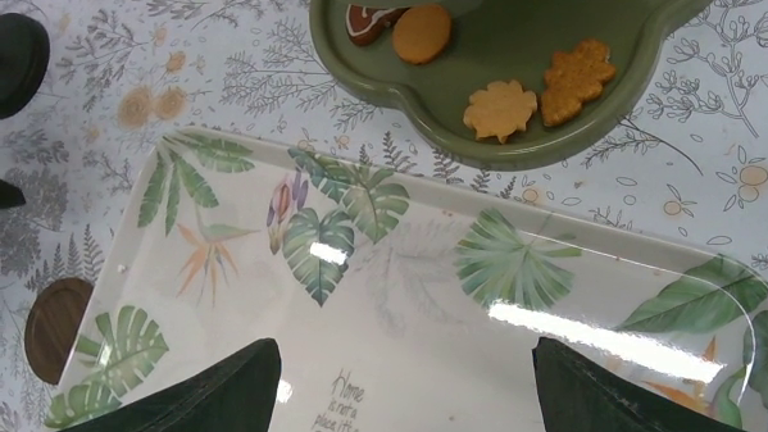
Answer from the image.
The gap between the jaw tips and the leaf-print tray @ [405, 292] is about seven inches.
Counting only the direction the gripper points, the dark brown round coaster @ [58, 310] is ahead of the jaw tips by seven inches.
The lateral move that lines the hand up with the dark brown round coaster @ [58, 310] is twelve inches left.
